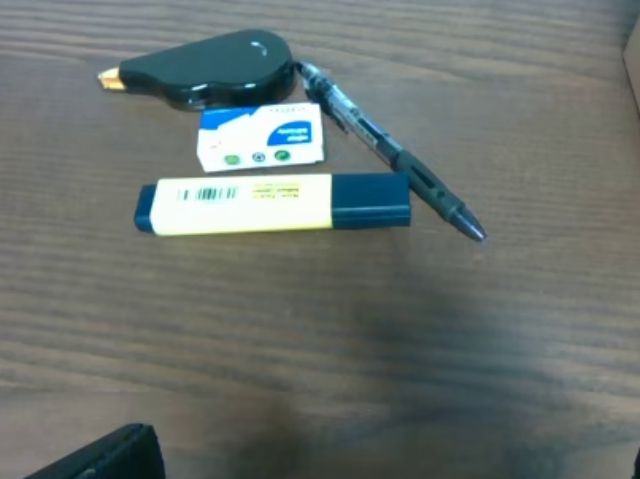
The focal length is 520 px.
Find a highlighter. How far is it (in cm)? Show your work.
Position in the image: (229, 205)
Edge pixels: (136, 208), (408, 198)
Apparent size = √((408 − 136)² + (208 − 198)²) = 272 px
Physical size ≈ 11.4 cm
Distance = focal length × physical size / apparent size = 520 × 11.4 / 272 = 21.8 cm
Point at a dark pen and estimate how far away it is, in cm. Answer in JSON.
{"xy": [324, 94], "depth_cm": 26.0}
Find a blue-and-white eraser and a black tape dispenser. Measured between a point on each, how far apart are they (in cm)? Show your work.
Blue-and-white eraser: at (254, 137), depth ≈ 23.3 cm
Black tape dispenser: at (229, 70), depth ≈ 25.3 cm
Offset in the image plane ≈ 4.3 cm
Depth offset = 25.3 − 23.3 = 2.0 cm
Straight-line distance = √(offset in the image plane² + depth offset²) = √(4.3² + 2.0²) = 4.7 cm
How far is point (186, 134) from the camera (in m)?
0.254
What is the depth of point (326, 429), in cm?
18.4
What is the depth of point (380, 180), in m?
0.221
